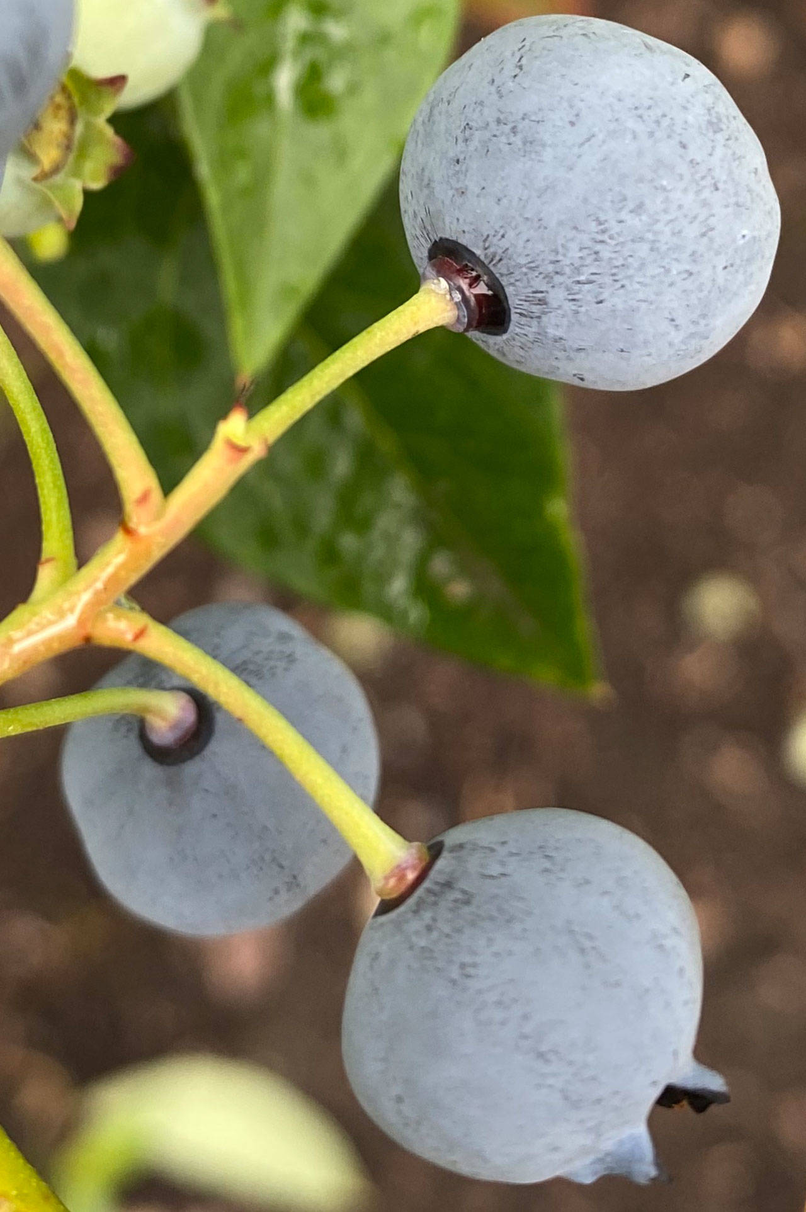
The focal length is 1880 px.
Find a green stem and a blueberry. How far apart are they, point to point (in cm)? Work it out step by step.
Green stem: pixel (276, 738), depth ~ 7.3 cm
Blueberry: pixel (529, 1001), depth ~ 7.0 cm
Difference in the image plane ~ 1.3 cm
Depth difference = 7.3 - 7.0 = 0.3 cm
Total distance = sqrt(difference in the image plane**2 + depth difference**2) = sqrt(1.3**2 + 0.3**2) = 1.3 cm
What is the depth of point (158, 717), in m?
0.082
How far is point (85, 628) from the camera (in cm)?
7.3
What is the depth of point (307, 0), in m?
0.098
